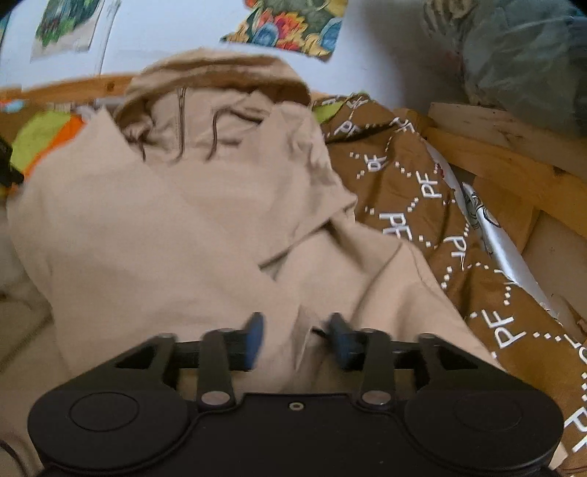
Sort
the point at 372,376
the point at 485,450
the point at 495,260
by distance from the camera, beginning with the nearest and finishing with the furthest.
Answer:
the point at 485,450 < the point at 372,376 < the point at 495,260

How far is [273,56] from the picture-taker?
16.45 inches

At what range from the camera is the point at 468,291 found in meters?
0.184

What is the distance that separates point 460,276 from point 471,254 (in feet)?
0.126

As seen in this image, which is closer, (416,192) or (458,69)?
(416,192)

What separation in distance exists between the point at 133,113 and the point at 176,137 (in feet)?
0.325

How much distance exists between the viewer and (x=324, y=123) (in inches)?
14.77

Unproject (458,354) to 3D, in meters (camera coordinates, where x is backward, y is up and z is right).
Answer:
(-0.070, -0.032, 0.050)

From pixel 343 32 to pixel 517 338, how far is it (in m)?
0.620

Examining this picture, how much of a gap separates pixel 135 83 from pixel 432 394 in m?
0.535

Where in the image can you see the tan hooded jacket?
(190,226)

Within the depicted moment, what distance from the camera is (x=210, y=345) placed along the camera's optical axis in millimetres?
78

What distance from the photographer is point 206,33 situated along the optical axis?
41.9 cm

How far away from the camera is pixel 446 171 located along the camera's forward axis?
34.7 centimetres

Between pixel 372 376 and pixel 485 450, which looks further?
pixel 372 376

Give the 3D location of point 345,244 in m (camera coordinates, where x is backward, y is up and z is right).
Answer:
(-0.215, 0.007, 0.038)

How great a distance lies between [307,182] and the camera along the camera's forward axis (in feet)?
0.869

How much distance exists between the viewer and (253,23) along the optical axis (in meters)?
0.421
